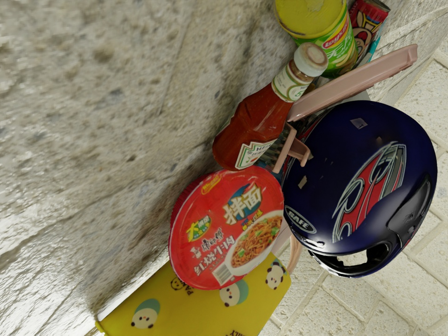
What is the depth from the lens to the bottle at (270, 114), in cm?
49.0
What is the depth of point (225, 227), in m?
0.588
